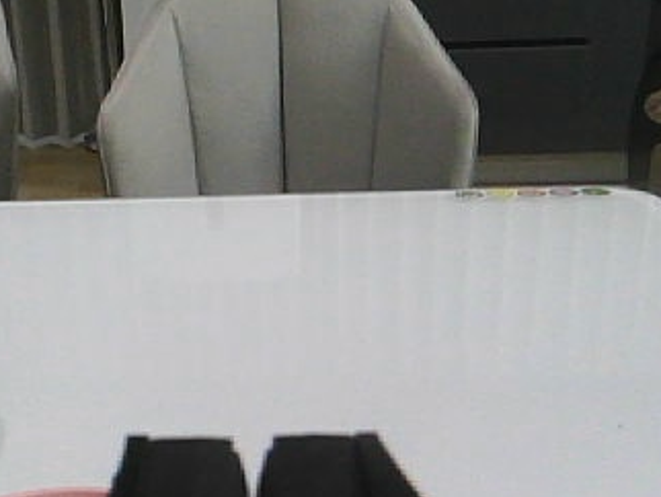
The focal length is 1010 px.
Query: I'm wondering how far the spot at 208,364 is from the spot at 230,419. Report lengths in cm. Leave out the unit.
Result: 6.7
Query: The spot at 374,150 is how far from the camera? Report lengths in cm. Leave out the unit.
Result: 131.1
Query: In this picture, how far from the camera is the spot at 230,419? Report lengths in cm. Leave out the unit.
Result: 54.2
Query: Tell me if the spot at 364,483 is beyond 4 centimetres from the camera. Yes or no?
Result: yes
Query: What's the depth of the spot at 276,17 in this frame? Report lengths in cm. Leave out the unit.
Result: 134.7
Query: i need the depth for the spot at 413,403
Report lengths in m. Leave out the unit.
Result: 0.563
